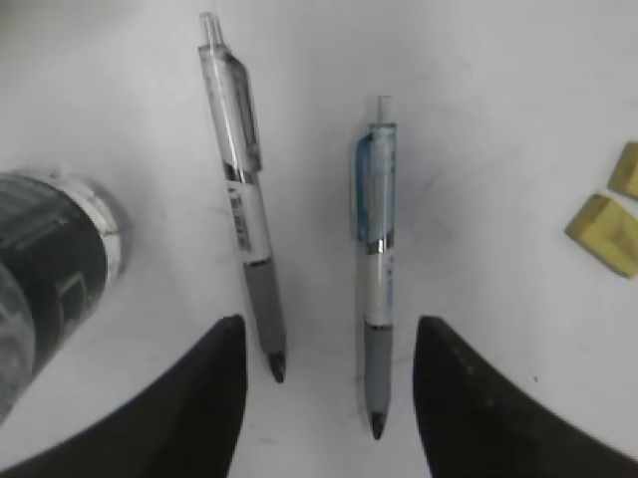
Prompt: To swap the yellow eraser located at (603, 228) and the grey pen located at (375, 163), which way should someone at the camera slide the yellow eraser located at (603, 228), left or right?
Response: left

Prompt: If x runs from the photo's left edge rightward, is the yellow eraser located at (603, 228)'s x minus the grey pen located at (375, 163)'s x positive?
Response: yes

